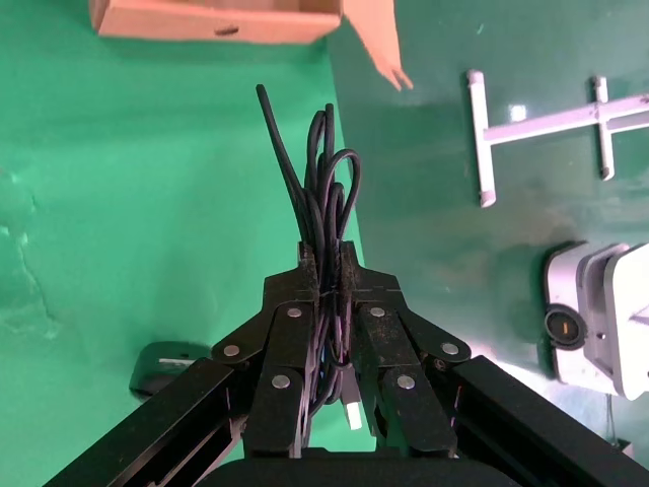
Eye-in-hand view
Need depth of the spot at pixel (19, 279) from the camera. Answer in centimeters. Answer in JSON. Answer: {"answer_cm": 26.6}
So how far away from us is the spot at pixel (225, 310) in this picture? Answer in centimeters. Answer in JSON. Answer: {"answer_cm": 34.3}
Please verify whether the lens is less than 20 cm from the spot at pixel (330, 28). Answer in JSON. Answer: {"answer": false}
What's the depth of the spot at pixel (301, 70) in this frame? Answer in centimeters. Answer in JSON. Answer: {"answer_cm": 38.1}
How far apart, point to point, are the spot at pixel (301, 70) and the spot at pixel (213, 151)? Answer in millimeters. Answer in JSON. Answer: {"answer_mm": 111}
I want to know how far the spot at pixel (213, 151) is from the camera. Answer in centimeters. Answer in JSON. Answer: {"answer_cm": 33.7}
